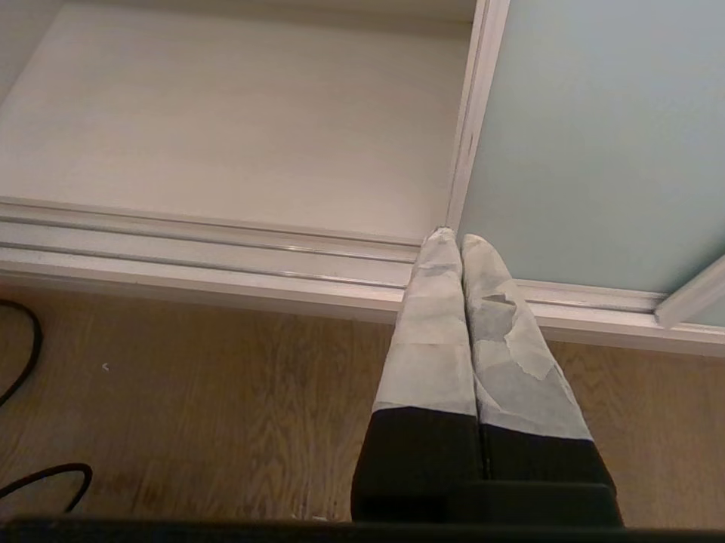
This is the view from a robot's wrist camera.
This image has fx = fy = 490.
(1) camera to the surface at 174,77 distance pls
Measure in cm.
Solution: About 83.2 cm from the camera.
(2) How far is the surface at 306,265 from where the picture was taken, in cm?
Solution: Its depth is about 69.5 cm.
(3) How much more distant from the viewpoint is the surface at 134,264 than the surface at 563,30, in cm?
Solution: 38.0 cm, approximately.
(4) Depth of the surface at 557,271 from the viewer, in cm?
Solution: Roughly 67.8 cm.
